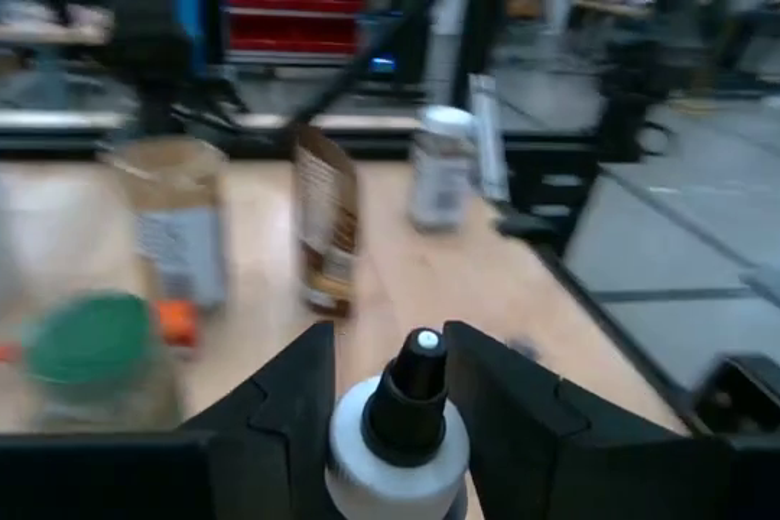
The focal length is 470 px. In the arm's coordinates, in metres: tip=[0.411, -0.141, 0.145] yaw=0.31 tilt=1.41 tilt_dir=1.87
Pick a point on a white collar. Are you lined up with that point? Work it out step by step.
White collar: at (384, 487)
Going straight down, the gripper lands: below the picture
Offset right in the picture ≈ -0.003 m
Offset up in the picture ≈ -0.036 m, after correcting for the viewing angle (in raw pixels, the point is above the landing spot)
Picture right, in the arm's axes = (cos(yaw), sin(yaw)) = (cos(0.31), sin(0.31)) = (0.952, 0.305)
Picture up, in the arm's axes = (-sin(yaw), cos(yaw)) = (-0.305, 0.952)
Move = offset right × picture right + offset up × picture up = -0.003 × (0.952, 0.305) + (-0.036) × (-0.305, 0.952) = (0.008, -0.035) m
Target = tip + move = (0.411, -0.141) + (0.008, -0.035) = (0.419, -0.176) m
Length of the move = √(0.008² + (-0.035)²) = 0.036 m
Lined up (within 0.02 m)? 0.036 ≥ 0.02, so no
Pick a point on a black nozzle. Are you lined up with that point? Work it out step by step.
Black nozzle: at (406, 412)
Going straight down, the gripper lands: below the picture
Offset right in the picture ≈ -0.001 m
Offset up in the picture ≈ -0.032 m, after correcting for the viewing angle (in raw pixels, the point is above the landing spot)
Picture right, in the arm's axes = (cos(yaw), sin(yaw)) = (cos(0.31), sin(0.31)) = (0.952, 0.305)
Picture up, in the arm's axes = (-sin(yaw), cos(yaw)) = (-0.305, 0.952)
Move = offset right × picture right + offset up × picture up = -0.001 × (0.952, 0.305) + (-0.032) × (-0.305, 0.952) = (0.009, -0.031) m
Target = tip + move = (0.411, -0.141) + (0.009, -0.031) = (0.420, -0.172) m
Length of the move = √(0.009² + (-0.031)²) = 0.032 m
Lined up (within 0.02 m)? 0.032 ≥ 0.02, so no
